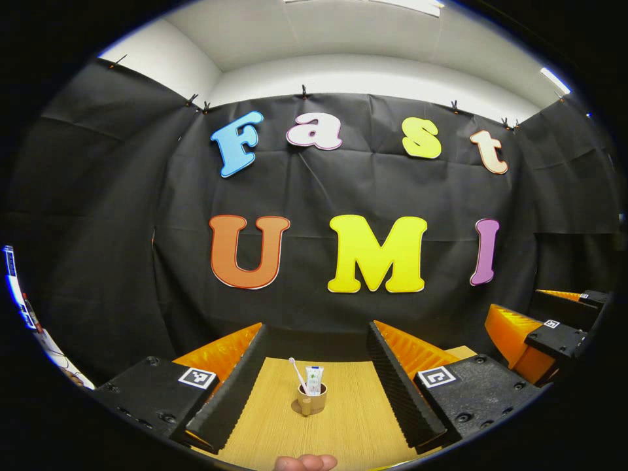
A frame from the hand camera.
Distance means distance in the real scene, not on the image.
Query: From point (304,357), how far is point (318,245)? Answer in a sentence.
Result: The direct distance between point (304,357) and point (318,245) works out to 45.6cm.
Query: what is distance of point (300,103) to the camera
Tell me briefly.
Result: The estimated depth of point (300,103) from the camera is 69.9cm.
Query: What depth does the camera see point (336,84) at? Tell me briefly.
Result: The distance from the camera to point (336,84) is 69.0cm.
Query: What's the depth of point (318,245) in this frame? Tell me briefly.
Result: Point (318,245) is at a depth of 64.6cm.
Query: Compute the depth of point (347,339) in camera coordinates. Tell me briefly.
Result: Point (347,339) lies at roughly 61.1cm from the camera.
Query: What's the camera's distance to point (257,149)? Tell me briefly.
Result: From the viewpoint of this photo, point (257,149) is 70.2cm away.
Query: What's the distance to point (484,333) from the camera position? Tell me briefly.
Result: The camera is separated from point (484,333) by 54.8cm.
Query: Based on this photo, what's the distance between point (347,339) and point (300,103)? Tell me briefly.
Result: distance from point (347,339) to point (300,103) is roughly 102.4cm
